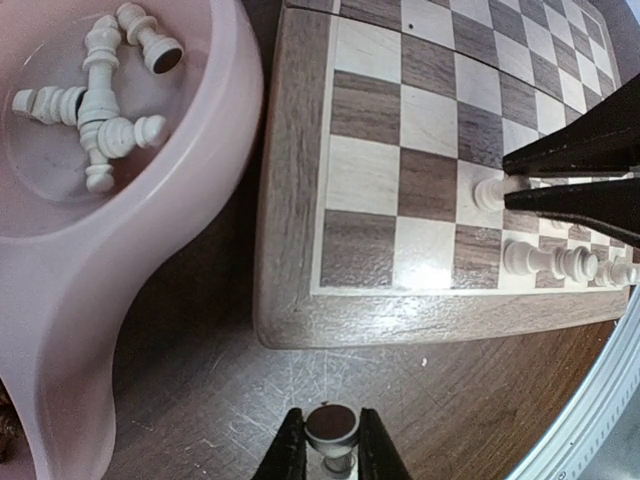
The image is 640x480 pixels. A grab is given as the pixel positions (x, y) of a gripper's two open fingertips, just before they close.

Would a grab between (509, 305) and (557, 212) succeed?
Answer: Yes

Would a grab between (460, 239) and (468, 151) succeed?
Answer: No

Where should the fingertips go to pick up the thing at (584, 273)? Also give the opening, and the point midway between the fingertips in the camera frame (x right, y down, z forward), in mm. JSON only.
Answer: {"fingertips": [[534, 297], [541, 222]], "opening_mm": 36, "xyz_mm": [99, 5, 139]}

